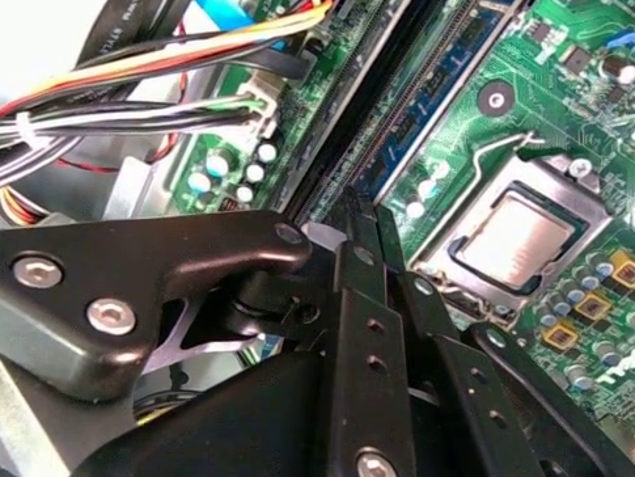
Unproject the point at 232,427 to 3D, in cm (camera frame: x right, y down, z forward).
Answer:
(-1.2, 2.6, 7.1)

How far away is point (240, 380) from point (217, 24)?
0.089m

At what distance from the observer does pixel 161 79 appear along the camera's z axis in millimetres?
185

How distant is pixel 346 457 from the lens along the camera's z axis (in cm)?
6.6

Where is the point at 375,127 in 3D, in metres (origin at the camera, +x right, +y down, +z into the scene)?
(0.019, -0.037, 0.176)

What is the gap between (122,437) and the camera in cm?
6.5

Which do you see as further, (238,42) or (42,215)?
(42,215)

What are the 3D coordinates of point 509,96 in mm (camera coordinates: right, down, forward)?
(62, -46, 168)

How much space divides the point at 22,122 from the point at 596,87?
166 mm

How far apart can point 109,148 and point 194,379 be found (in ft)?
0.397

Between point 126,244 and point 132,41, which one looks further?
point 132,41

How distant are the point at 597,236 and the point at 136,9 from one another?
6.60 inches

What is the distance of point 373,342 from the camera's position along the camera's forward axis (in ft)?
0.301

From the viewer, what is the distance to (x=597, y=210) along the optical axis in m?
0.181

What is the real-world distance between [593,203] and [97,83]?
161 millimetres

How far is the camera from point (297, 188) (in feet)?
0.607

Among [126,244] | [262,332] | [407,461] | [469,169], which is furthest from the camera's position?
[469,169]

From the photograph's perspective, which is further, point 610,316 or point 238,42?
point 610,316

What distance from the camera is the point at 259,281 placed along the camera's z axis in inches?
4.42

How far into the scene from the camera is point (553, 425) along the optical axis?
102mm

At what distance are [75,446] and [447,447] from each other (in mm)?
57

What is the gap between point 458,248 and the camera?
19.3cm

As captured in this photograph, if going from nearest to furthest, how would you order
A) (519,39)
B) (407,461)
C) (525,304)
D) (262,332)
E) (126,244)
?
(407,461), (126,244), (262,332), (519,39), (525,304)
